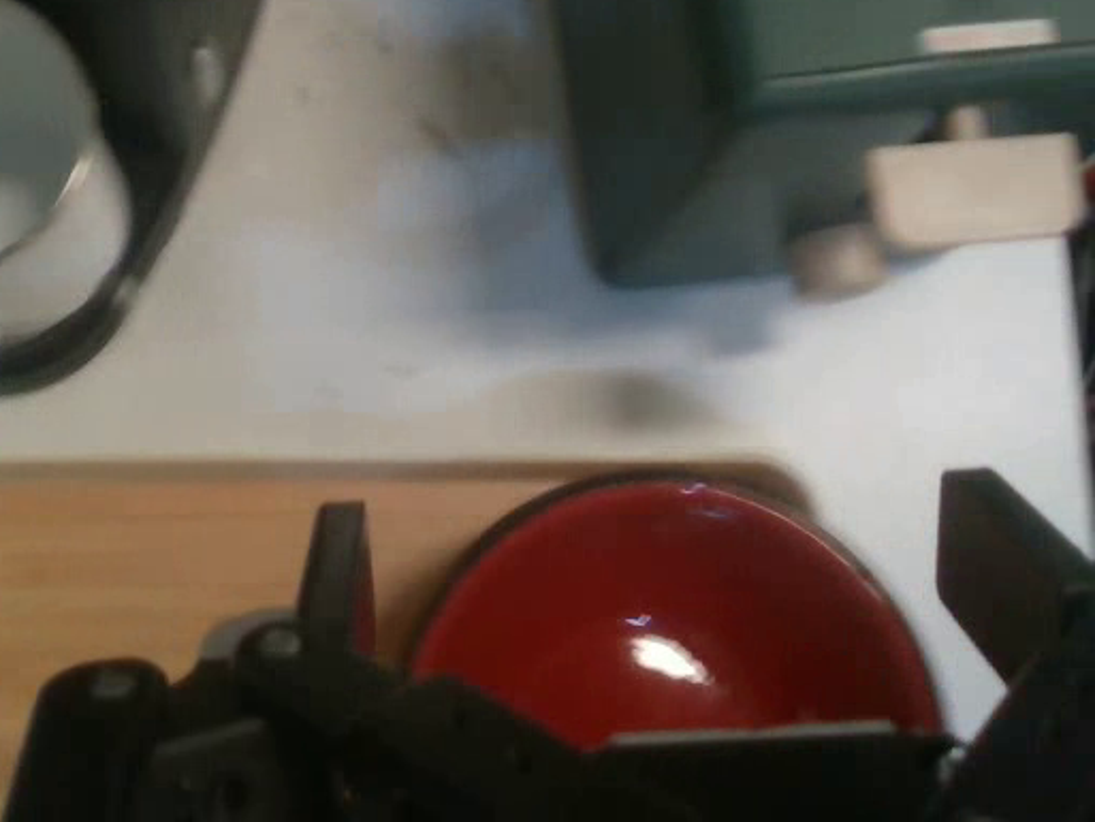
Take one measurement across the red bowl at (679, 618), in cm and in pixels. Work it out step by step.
Actual span ≈ 13.4 cm
Edges: (421, 620), (888, 597)
Span in pixels = sqrt((888 - 421)^2 + (620 - 597)^2) = 468 px
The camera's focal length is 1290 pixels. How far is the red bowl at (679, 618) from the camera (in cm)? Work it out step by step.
Depth = focal length * actual span / span in pixels = 1290 * 13.4 / 468 = 36.9 cm
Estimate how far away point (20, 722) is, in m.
0.40
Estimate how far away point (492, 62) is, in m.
0.47
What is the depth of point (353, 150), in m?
0.46
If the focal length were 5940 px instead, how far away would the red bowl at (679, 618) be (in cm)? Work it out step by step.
Depth = focal length * actual span / span in pixels = 5940 * 13.4 / 468 = 170.1 cm
